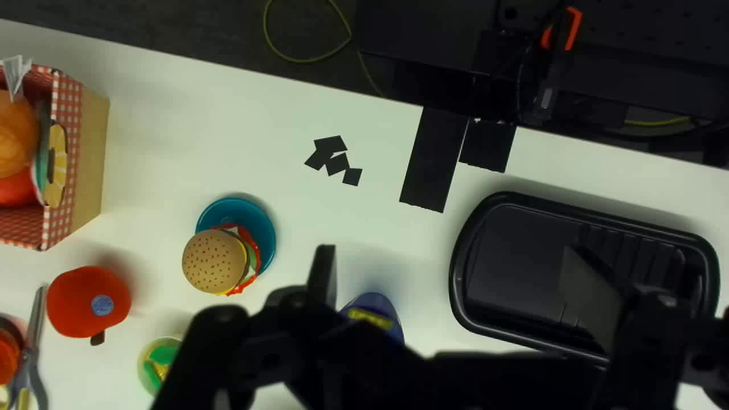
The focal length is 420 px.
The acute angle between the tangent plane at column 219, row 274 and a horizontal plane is 12 degrees.
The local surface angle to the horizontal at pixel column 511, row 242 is 0 degrees.
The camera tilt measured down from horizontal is 80 degrees.
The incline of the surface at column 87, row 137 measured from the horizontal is 74 degrees.
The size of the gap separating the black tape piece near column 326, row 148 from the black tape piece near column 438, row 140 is 7.4 centimetres.
